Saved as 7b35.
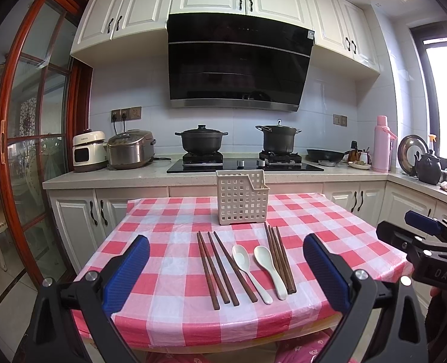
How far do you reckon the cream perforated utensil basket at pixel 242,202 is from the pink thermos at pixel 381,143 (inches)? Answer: 43.5 in
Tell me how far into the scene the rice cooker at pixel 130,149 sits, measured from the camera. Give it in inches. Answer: 35.5 in
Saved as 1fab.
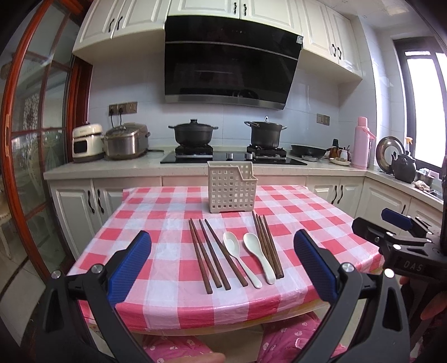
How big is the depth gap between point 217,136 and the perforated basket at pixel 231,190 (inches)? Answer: 31.0 in
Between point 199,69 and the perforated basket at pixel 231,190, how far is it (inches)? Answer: 34.9 in
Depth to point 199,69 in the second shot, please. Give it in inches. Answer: 36.8 in
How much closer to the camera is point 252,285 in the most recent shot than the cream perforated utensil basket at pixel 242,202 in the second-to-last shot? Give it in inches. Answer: 10.0 in
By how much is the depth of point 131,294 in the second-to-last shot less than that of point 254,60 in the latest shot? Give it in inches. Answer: 26.2 in
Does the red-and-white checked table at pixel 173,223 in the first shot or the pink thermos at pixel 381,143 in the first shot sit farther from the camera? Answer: the pink thermos
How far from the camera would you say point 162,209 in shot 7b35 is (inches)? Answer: 25.4 in
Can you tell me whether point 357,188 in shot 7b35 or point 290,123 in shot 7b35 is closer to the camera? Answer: point 357,188 in shot 7b35
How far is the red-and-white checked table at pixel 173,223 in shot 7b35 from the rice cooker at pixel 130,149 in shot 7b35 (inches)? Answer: 23.2 in
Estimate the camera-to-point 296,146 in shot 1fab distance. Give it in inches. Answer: 49.7 in
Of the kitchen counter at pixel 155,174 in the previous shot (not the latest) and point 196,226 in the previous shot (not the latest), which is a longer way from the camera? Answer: the kitchen counter at pixel 155,174 in the previous shot (not the latest)
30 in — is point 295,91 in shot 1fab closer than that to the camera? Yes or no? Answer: no
